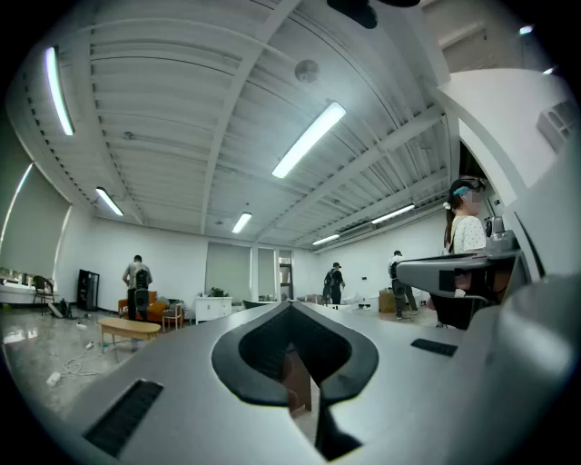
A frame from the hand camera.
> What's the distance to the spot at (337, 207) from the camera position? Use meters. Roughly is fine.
3.4 metres
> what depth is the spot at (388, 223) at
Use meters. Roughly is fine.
4.1 metres
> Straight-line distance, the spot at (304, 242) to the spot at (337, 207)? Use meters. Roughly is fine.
2.3 metres
